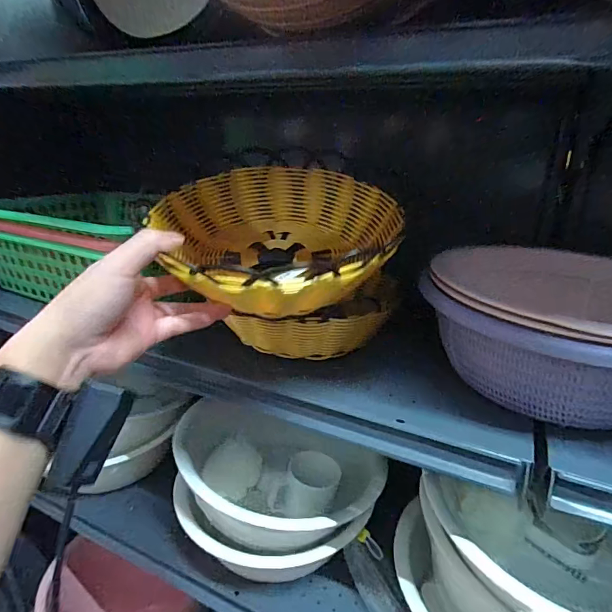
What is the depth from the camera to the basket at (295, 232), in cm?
45.7
